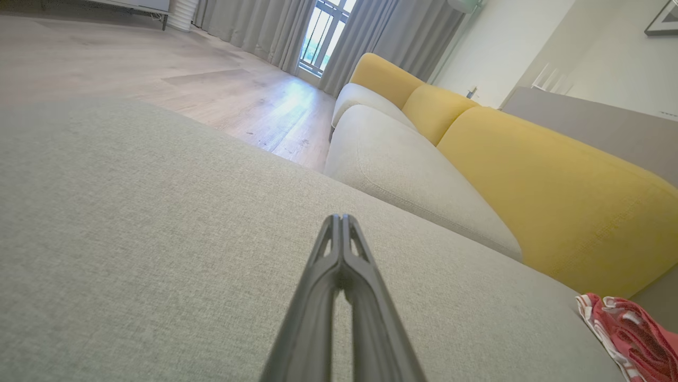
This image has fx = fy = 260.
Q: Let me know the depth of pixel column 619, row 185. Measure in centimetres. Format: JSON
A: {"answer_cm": 62.2}
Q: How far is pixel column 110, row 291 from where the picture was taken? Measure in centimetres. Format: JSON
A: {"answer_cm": 14.6}
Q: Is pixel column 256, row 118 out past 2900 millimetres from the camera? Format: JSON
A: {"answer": false}
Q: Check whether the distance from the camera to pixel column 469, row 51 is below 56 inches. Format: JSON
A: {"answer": false}
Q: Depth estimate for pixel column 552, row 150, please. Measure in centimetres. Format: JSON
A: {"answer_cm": 84.9}
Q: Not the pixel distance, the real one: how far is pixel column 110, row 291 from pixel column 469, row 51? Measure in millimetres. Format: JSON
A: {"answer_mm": 3174}
